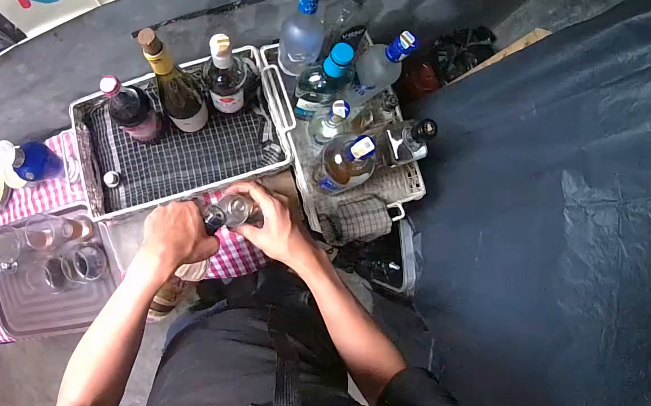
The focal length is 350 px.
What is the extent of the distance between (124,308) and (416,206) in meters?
0.750

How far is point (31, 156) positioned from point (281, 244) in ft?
1.614

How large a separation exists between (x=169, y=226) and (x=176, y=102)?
0.906 feet

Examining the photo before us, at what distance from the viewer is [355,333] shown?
1.512ft

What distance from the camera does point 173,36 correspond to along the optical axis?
523 millimetres

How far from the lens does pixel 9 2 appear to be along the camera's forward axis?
23.4 centimetres

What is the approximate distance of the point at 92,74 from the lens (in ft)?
1.666

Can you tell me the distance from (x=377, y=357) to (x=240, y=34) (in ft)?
1.986

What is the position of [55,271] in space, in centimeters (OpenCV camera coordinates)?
(-60.6, 17.9, 61.5)

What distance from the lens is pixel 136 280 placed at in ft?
1.217

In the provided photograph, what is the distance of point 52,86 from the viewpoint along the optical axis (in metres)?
0.476

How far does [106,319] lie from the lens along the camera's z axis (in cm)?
34.6

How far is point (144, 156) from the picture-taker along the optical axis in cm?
64.8

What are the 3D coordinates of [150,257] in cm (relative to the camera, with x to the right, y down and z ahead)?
(-20.9, 7.1, 38.3)

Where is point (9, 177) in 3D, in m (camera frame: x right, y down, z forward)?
(-0.731, -0.042, 0.563)

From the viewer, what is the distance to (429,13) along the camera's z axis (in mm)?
802
